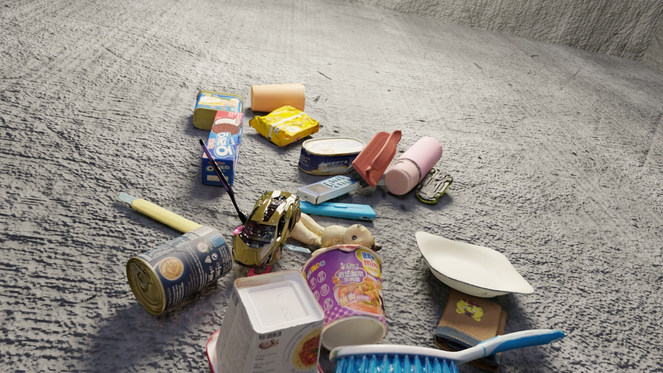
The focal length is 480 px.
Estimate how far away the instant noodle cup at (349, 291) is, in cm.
59.6
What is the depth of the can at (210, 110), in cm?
102.9
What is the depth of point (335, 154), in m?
0.949
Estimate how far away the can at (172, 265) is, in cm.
60.6
